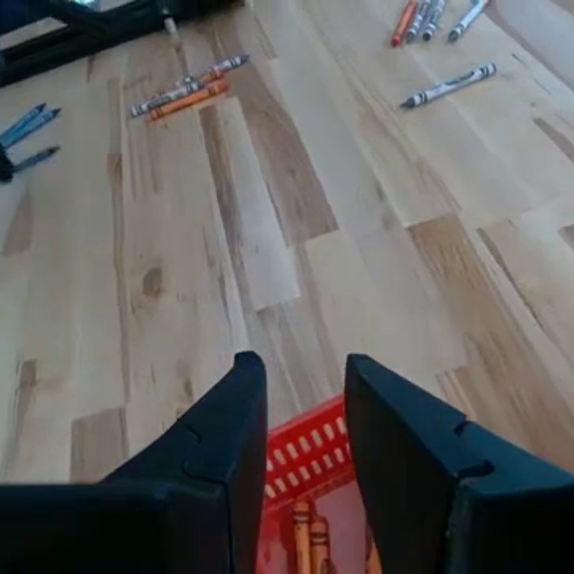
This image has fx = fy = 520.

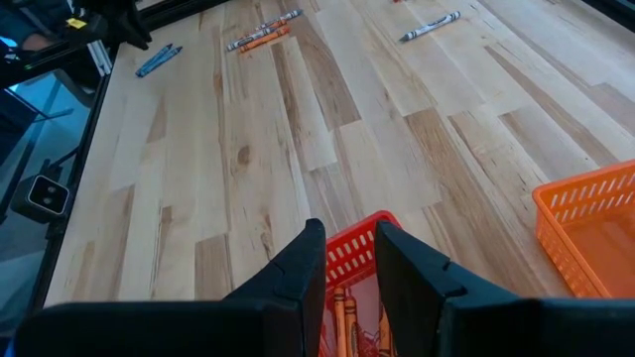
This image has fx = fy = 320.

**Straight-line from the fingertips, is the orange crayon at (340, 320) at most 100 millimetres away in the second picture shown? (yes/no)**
No.

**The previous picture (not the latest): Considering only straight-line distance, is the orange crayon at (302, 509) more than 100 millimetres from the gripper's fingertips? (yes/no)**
Yes.

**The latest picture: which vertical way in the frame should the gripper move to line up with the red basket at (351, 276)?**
down

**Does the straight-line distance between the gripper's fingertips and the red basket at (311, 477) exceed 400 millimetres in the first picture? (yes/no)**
No.

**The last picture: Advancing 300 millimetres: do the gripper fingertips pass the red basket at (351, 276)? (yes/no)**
Yes.

